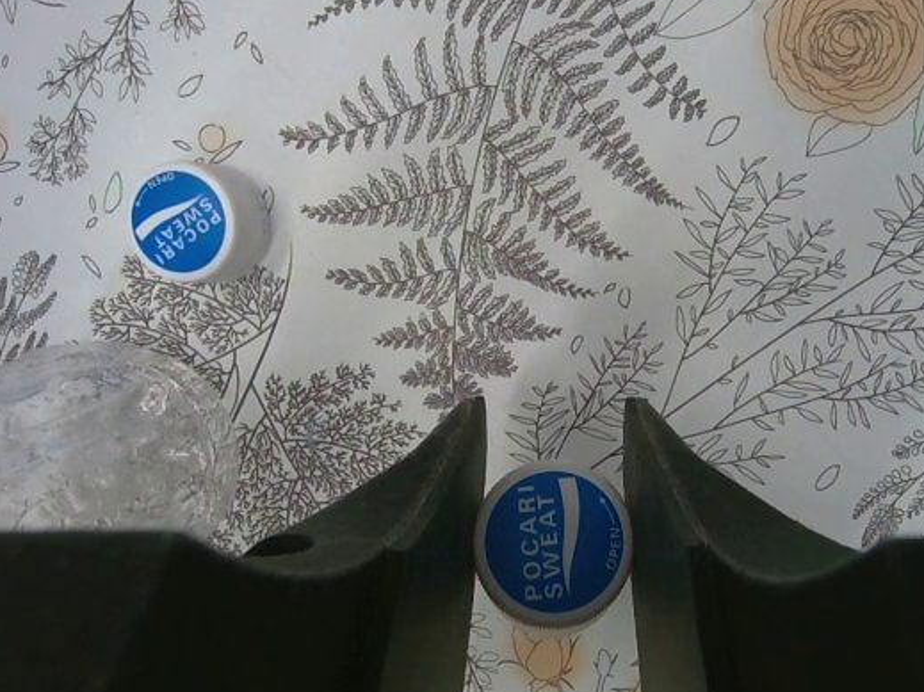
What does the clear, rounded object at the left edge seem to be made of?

Clear plastic or glass

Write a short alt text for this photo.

A dark gripper with a Pocari Sweat cap between its fingers, above a surface printed with ferns and flowers, with another cap nearby.

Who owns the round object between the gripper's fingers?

The photo can't tell us that.

